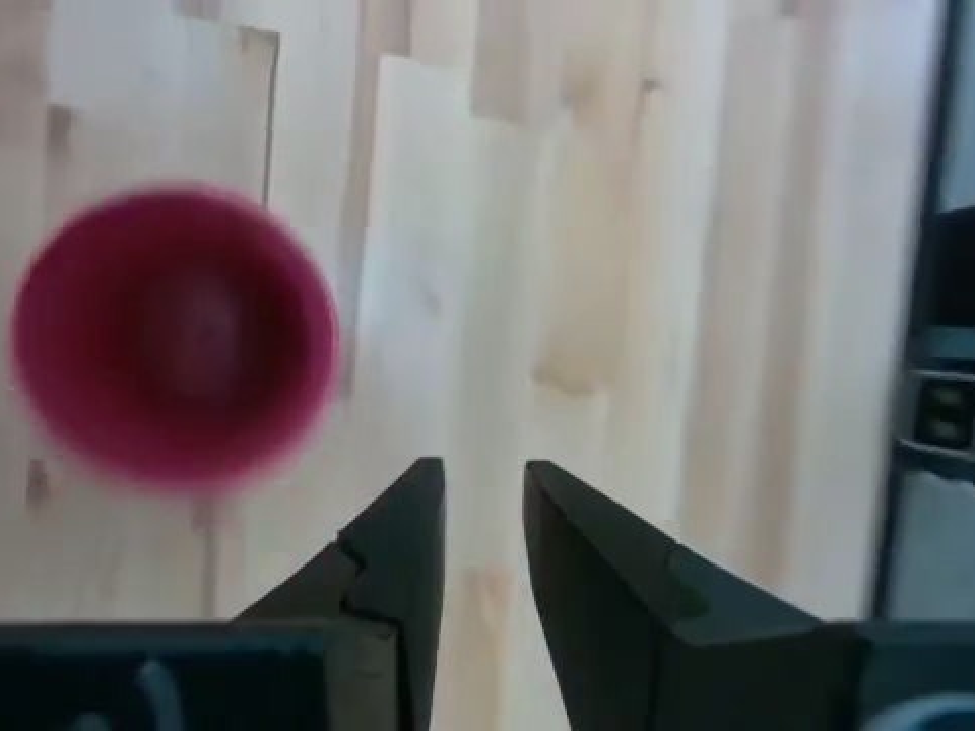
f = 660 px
- For this frame, decide whether the end effector is aligned with the red mug to within 4.3 centimetres.
- no
- Measured only along the gripper's pointing direction, how far away from the fingertips is the red mug?
- Ignoring sideways offset, the red mug is ahead of the fingertips along the tool axis by 17 centimetres.
